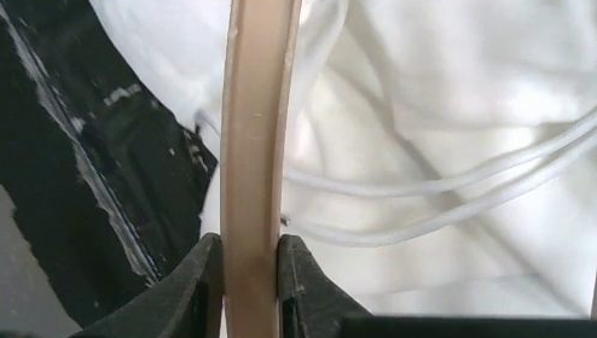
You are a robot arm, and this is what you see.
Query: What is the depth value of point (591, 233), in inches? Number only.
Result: 8.1
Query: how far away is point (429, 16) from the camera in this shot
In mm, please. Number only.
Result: 183
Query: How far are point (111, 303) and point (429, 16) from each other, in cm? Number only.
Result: 21.0
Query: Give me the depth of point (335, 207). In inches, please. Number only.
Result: 8.7
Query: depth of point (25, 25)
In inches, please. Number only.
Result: 10.7
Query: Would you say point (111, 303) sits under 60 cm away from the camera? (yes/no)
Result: yes
